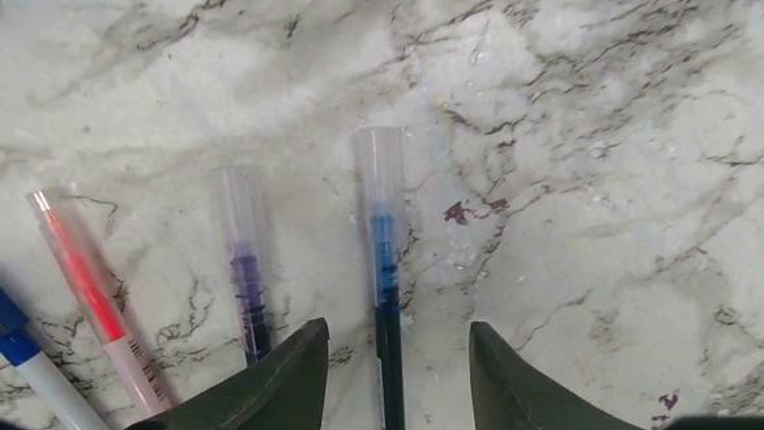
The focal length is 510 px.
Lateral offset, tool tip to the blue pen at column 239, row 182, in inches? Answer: 2.2 inches to the left
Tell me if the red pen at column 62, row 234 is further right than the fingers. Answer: no
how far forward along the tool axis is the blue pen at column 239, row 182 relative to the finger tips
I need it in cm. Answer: 5.4 centimetres
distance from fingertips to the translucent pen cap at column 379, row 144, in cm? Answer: 7.2 centimetres
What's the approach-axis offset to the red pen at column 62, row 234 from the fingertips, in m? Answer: 0.034 metres
